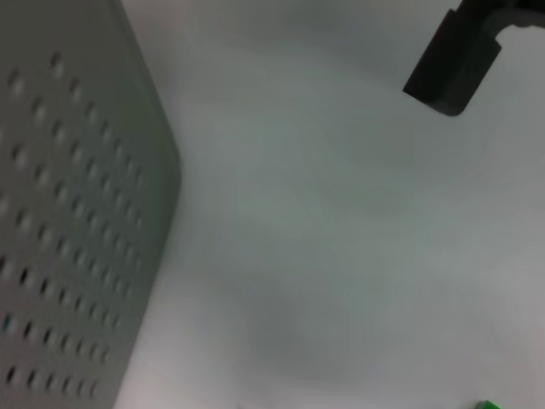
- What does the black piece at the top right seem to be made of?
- It seems to be made of plastic.
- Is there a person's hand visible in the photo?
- No, there is no hand in view.
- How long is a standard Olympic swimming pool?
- 50 metres
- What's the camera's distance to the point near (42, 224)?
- 5.5 inches
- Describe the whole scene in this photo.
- A grey panel dotted with rows of small holes fills the left side, next to a smooth, pale surface. A black object reaches in at the top right, and a small bit of green shows at the bottom edge. The pale surface is otherwise mostly empty.
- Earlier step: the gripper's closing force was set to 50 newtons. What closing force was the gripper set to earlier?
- 50 newtons
